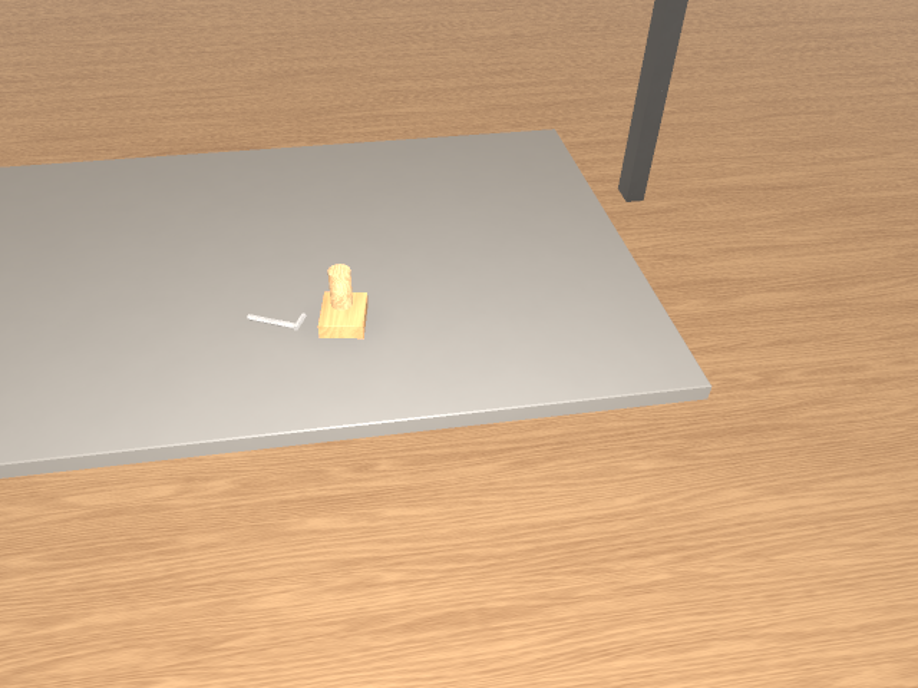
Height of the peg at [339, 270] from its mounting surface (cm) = 6.4
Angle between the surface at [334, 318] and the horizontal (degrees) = 1
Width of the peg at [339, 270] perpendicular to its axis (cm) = 3.5
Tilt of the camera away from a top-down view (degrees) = 48
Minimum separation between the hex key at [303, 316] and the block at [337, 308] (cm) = 2.6
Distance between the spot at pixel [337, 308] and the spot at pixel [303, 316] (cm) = 5.9
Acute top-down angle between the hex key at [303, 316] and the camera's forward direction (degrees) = 77
